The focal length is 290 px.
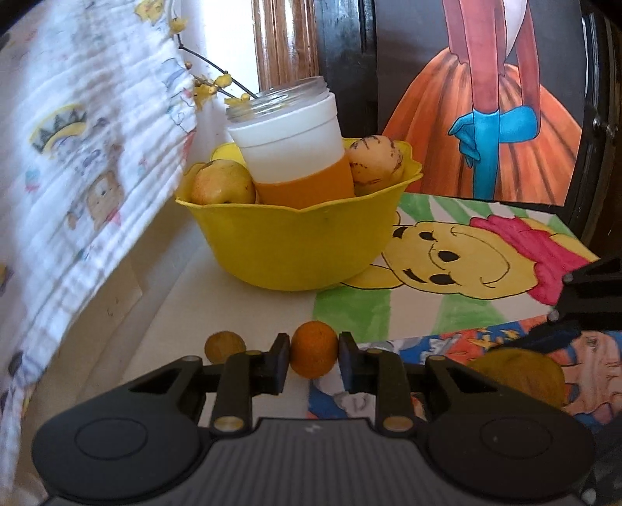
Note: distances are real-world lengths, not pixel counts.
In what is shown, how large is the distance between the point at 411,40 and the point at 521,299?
1.697 ft

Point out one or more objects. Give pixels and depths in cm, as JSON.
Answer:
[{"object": "small brownish fruit", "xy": [224, 345], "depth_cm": 18.2}, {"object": "striped pale fruit", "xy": [375, 166], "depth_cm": 22.0}, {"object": "printed white cloth", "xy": [78, 156], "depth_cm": 10.6}, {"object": "white-and-orange cup", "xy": [292, 156], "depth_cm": 18.9}, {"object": "yellow pear", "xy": [222, 183], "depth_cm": 20.7}, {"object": "small orange fruit", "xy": [314, 354], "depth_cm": 14.8}]

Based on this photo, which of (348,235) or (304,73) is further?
(304,73)

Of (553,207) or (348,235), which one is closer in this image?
(348,235)

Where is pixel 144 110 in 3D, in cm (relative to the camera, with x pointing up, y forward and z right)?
(10.6, 14.5, -11.2)

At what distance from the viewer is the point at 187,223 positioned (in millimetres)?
282

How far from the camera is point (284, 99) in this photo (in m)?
0.168

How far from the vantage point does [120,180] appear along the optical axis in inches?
5.52

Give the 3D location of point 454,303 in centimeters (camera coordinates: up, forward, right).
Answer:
(-2.7, 21.6, 11.6)

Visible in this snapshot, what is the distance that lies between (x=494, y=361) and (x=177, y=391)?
5.39 inches

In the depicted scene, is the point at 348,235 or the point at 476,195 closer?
the point at 348,235

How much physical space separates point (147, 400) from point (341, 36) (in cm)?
60.8

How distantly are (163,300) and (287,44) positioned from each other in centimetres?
31.8

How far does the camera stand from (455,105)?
1.584ft

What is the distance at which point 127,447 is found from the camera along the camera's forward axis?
4.2cm

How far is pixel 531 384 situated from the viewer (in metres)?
0.096

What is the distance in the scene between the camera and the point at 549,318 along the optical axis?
12.0 cm

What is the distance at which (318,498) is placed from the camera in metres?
0.036
